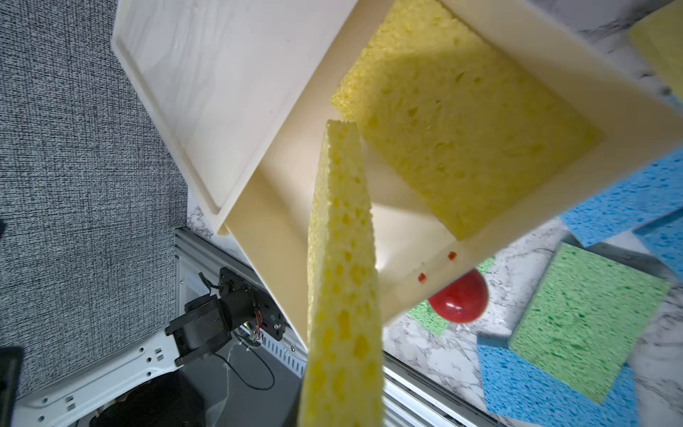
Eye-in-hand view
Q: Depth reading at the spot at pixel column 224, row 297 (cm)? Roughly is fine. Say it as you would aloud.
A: forty-seven centimetres
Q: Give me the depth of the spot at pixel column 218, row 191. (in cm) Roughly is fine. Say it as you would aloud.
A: seventeen centimetres
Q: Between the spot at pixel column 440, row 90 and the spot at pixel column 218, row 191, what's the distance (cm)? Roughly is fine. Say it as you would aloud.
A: fifteen centimetres
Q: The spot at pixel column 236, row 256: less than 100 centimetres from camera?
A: yes
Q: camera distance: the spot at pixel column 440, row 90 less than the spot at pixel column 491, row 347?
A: yes
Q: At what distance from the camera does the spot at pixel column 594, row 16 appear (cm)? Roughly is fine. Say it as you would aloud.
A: twenty-one centimetres
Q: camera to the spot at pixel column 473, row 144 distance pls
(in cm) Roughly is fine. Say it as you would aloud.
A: thirteen centimetres
